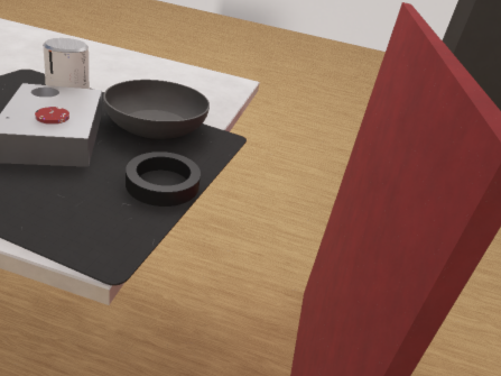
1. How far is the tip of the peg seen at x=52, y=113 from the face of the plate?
6 mm
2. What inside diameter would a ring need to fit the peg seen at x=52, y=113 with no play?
47 mm
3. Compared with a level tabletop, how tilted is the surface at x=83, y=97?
0°
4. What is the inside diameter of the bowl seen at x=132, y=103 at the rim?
177 mm
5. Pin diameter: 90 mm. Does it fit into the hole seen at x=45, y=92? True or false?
False
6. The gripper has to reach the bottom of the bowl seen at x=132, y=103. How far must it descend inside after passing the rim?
49 mm
